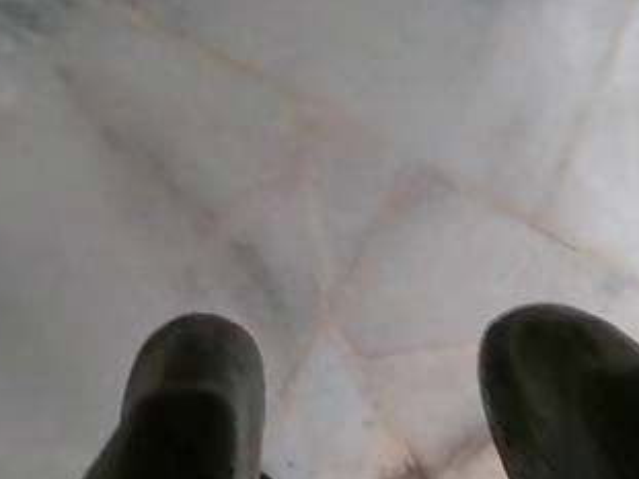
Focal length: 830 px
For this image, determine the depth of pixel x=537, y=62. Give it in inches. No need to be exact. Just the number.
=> 27
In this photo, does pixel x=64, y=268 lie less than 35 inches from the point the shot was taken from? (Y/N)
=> Y
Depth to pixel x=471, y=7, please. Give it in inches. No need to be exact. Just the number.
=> 27
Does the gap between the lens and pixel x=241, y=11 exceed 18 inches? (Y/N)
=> Y
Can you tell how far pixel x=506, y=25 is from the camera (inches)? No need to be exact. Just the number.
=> 27
